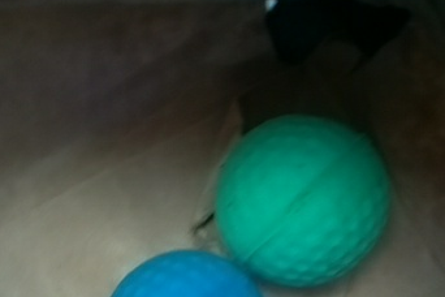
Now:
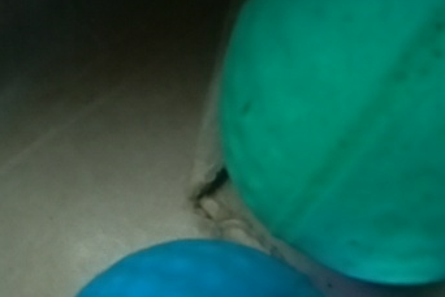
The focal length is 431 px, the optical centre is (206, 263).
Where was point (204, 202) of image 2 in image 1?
[199, 231]
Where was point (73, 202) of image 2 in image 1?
[116, 218]
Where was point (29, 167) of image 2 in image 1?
[88, 192]
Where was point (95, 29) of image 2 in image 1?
[139, 110]
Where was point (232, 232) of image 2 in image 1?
[212, 249]
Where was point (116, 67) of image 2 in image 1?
[150, 136]
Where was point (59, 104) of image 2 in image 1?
[111, 154]
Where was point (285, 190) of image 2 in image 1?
[242, 242]
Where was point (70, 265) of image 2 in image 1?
[112, 256]
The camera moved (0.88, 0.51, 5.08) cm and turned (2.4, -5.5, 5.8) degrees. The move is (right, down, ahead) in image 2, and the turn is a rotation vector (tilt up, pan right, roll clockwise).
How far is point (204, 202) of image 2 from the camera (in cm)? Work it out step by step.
In image 1: (199, 231)
Lens distortion: small
Without the rotation = (199, 231) rotated by (-2.4, 5.5, -5.8) degrees = (238, 248)
Shift in y = 248 - 202 = 46 px
Pixels from centre = 248 - 263 = -15 px
Depth = (focal length * move down - pixels from centre * move ahead) / shift = (431 * 0.51 - (-15) * 5.08) / 46 = (219.81 - (-76.2)) / 46 = 296.01 / 46 = 6.4 cm
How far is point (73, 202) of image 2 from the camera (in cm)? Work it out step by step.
In image 1: (116, 218)
Lens distortion: small
Without the rotation = (116, 218) rotated by (-2.4, 5.5, -5.8) degrees = (156, 244)
Shift in x = 156 - 73 = 83 px
Pixels from centre = 156 - 206 = -50 px
Depth = (focal length * move right - pixels from centre * move ahead) / shift = (431 * 0.88 - (-50) * 5.08) / 83 = (379.28 - (-254)) / 83 = 633.28 / 83 = 7.6 cm
